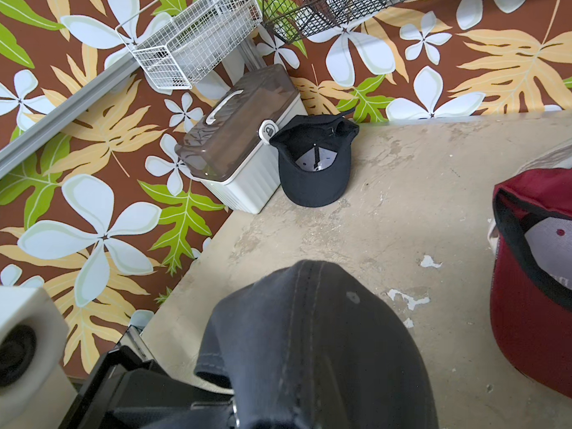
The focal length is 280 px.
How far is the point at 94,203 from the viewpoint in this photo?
654mm

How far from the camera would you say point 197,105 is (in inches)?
30.50

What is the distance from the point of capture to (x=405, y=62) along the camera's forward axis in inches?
23.77

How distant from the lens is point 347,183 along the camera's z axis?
621mm

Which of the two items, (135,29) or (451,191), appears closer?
(451,191)

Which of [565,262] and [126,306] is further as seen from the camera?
[126,306]

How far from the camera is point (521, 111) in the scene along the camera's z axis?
532mm

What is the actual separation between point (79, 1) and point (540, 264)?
2.867 feet

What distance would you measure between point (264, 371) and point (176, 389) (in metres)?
0.091

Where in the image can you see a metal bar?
[232, 416]

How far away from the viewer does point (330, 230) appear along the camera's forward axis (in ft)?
1.911

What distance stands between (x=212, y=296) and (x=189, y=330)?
0.257 feet

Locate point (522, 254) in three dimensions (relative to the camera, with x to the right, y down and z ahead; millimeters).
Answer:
(252, 40, 282)

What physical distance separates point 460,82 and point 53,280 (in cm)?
93.7

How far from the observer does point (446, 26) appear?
505 millimetres

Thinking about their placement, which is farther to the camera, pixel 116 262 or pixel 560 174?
pixel 116 262

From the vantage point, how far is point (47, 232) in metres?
0.608

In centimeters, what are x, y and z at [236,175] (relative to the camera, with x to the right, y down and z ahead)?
(-11.5, -8.6, 67.4)
